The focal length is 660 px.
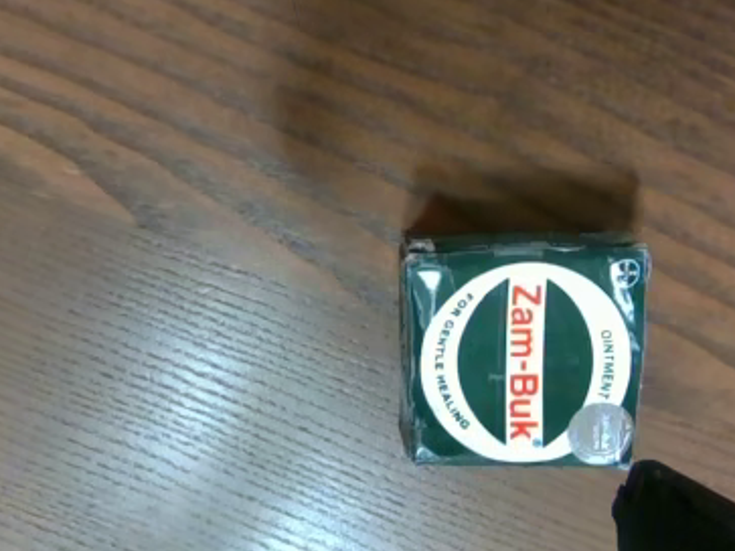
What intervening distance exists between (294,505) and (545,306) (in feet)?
0.348

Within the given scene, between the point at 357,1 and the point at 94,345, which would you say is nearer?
the point at 357,1

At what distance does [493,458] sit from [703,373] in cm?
7.3

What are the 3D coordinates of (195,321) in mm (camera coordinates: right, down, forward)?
(-55, 15, 205)

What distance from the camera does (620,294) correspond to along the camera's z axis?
0.587 ft

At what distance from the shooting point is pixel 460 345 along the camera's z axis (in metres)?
0.181

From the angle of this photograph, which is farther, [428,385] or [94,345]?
[94,345]

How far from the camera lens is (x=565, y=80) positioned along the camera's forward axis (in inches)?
7.54

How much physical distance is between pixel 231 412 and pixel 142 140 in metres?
0.091

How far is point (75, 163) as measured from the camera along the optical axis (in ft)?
0.639

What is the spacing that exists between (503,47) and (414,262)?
0.220ft

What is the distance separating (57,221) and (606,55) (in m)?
0.170

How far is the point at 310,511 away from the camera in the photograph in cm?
21.9

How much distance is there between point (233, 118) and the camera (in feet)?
0.632

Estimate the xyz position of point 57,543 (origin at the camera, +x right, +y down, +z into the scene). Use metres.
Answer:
(-0.110, 0.095, 0.222)

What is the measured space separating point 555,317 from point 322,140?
8.2 cm

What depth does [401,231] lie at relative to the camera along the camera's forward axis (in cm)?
20.0

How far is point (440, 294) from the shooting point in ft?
0.582

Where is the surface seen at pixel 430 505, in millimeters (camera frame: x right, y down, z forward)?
(20, 75, 219)

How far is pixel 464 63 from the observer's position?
190 mm
